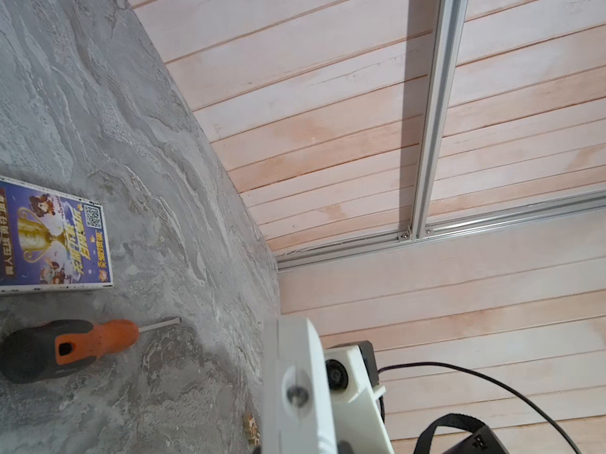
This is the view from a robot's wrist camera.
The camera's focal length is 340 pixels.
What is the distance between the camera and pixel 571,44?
about 0.563 metres
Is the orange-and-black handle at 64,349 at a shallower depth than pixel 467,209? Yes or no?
yes
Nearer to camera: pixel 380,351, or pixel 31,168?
pixel 31,168
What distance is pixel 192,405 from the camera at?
about 0.346 metres
